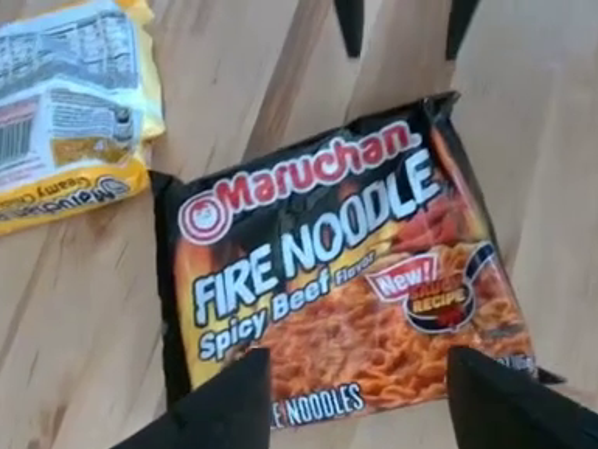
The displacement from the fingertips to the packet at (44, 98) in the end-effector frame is 5.6 in left, 2.1 in up and 6.2 in forward.
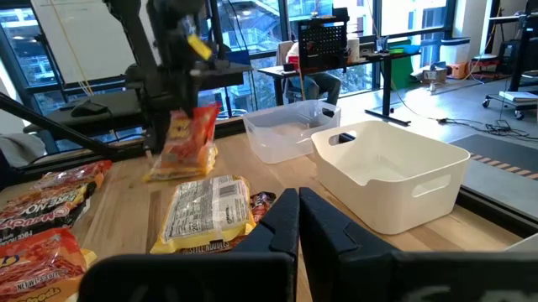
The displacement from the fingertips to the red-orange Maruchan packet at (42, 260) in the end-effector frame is 9.5 in left, 5.5 in down and 4.6 in forward.
